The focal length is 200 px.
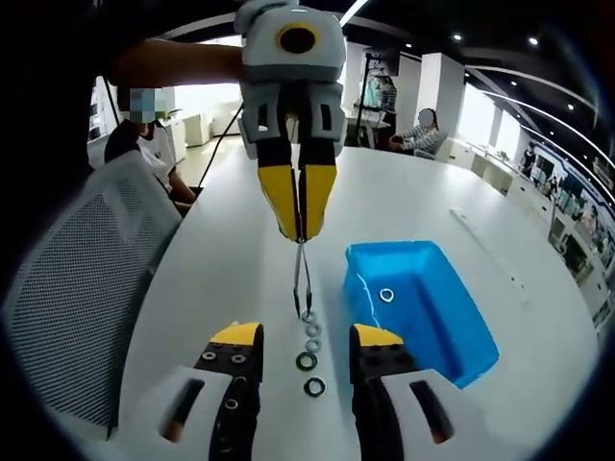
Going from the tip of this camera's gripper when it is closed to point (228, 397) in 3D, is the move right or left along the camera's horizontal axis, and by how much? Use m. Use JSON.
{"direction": "left", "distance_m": 0.030}

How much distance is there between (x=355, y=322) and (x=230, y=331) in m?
0.13

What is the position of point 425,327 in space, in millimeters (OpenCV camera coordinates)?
(128, 103, 180)

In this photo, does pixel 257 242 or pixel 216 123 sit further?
pixel 216 123

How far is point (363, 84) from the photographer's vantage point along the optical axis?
146.2cm

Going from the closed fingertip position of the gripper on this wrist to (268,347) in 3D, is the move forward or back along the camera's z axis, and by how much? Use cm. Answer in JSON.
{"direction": "forward", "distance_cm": 3.9}

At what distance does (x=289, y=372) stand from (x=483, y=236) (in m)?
0.46

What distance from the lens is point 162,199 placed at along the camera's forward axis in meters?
0.27

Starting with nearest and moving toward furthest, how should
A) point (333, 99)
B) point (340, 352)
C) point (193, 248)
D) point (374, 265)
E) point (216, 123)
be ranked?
point (333, 99) → point (340, 352) → point (374, 265) → point (193, 248) → point (216, 123)

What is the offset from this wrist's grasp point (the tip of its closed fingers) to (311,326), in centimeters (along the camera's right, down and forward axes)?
(-0.1, 2.9, 6.1)

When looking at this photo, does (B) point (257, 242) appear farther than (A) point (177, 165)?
No

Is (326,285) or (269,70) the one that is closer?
(269,70)

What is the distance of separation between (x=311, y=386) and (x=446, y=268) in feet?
0.61

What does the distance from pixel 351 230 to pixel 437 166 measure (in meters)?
0.69

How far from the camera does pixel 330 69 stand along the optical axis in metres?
0.12

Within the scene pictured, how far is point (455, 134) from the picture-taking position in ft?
10.16

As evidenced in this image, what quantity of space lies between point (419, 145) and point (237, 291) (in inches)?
88.36

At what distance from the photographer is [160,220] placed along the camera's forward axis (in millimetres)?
268

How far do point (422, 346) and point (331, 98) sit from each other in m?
0.25

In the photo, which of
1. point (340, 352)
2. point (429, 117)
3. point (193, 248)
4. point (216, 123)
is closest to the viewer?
point (340, 352)

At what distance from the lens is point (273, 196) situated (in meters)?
0.12

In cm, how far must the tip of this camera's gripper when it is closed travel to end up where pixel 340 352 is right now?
6.7

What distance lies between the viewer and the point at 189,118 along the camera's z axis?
291.0cm

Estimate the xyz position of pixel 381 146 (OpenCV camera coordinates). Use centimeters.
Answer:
(83.3, -100.6, 205.8)

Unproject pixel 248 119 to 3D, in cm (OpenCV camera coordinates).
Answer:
(-4.3, -8.1, 12.2)

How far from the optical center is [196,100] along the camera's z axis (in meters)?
3.08

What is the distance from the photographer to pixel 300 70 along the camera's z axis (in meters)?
0.12
